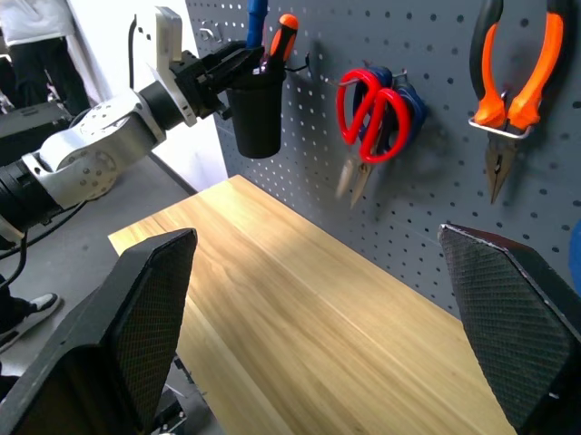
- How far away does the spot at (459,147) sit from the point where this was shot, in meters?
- 0.321m
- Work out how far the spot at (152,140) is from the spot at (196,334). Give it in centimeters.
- 26.0cm
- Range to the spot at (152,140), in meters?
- 0.363m
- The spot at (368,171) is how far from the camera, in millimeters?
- 431mm
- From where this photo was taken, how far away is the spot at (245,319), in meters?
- 0.481m
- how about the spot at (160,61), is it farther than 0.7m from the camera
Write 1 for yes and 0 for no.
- 0
